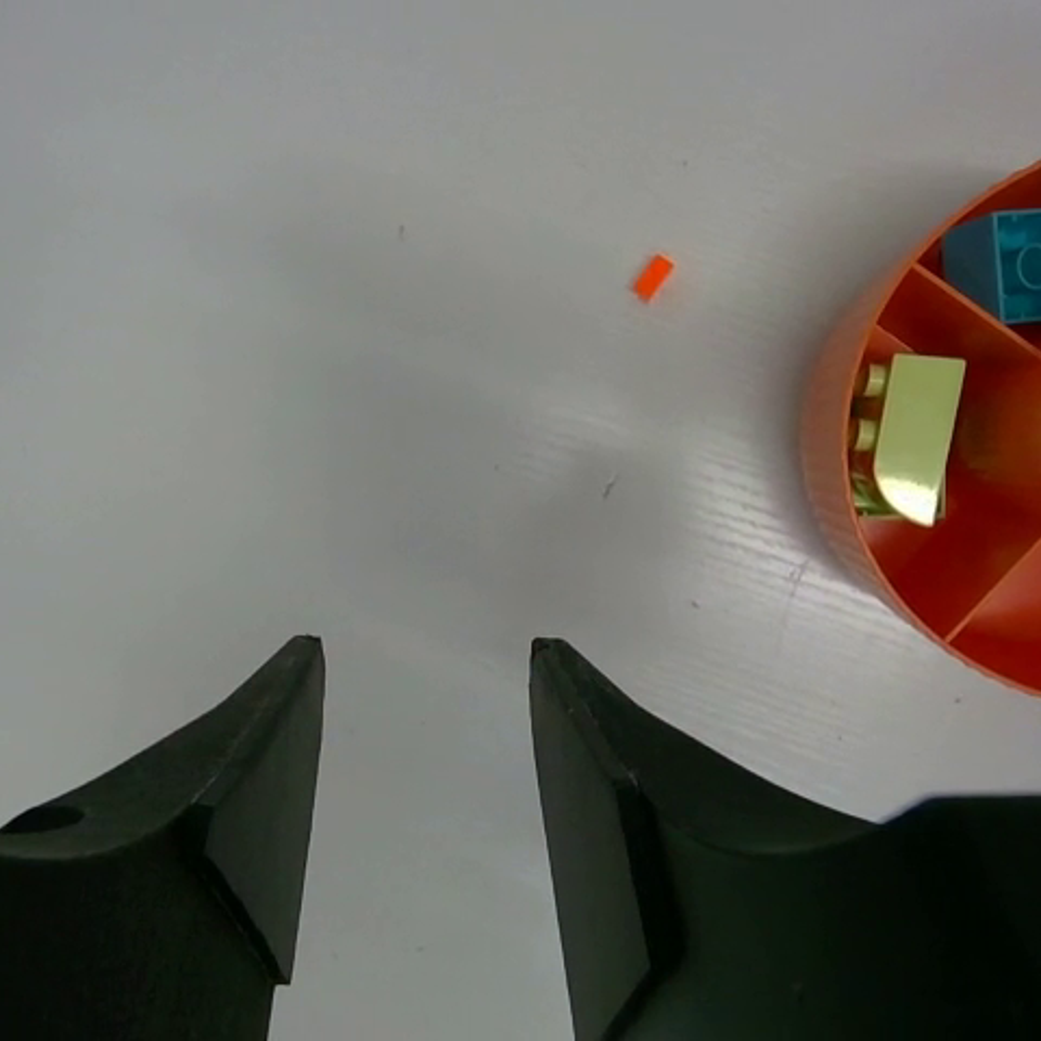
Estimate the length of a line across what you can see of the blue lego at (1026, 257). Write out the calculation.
True size ≈ 3.1 cm
Edges: (1022, 211), (1032, 319)
Apparent size = √((1032 - 1022)² + (319 - 211)²) = 108 px
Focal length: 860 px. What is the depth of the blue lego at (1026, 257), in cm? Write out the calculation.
Distance from the camera = focal length · true size / apparent size = 860 · 3.1 / 108 = 24.7 cm
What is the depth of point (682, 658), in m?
0.34
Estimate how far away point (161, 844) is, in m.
0.06
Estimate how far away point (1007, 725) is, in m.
0.32
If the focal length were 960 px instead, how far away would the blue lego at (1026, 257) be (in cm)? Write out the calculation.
Distance from the camera = focal length · true size / apparent size = 960 · 3.1 / 108 = 27.6 cm
